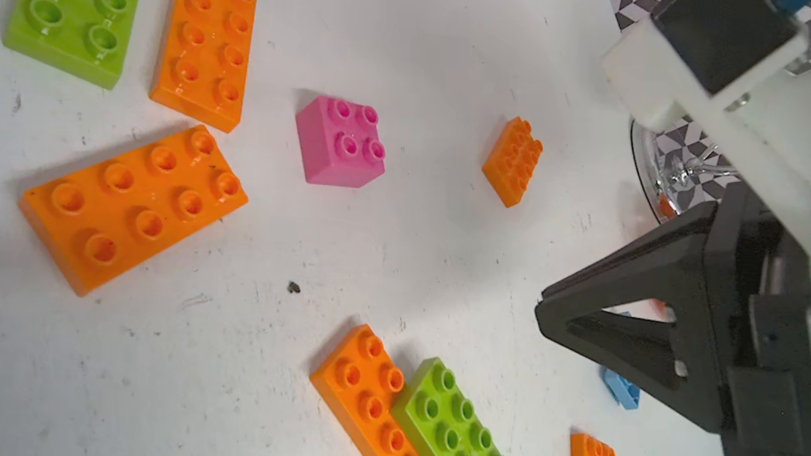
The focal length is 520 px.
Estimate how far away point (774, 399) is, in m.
0.143
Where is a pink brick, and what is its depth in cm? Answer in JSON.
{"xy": [343, 152], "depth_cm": 22.2}
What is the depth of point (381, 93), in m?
0.288
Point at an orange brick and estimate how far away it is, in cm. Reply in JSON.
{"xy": [111, 214], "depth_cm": 16.2}
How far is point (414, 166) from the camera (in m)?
0.291
